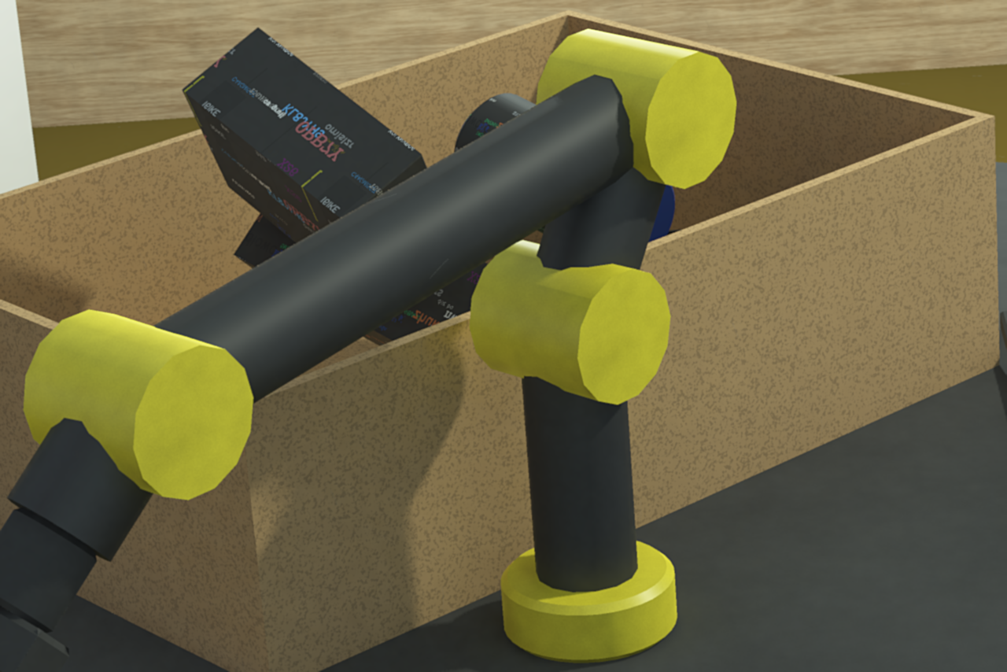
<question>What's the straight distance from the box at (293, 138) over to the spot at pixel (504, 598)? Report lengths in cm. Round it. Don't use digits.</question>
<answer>thirty-two centimetres</answer>
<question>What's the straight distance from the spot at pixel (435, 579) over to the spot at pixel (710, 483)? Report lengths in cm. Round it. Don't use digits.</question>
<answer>twenty-two centimetres</answer>
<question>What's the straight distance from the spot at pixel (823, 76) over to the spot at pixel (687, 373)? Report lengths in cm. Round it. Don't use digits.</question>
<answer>thirty-two centimetres</answer>
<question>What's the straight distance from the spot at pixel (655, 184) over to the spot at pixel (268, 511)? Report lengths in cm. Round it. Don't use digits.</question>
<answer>twenty-seven centimetres</answer>
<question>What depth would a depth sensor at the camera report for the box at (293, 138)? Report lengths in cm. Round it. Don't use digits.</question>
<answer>two hundred seven centimetres</answer>
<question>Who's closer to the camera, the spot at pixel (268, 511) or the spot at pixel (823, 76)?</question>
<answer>the spot at pixel (268, 511)</answer>
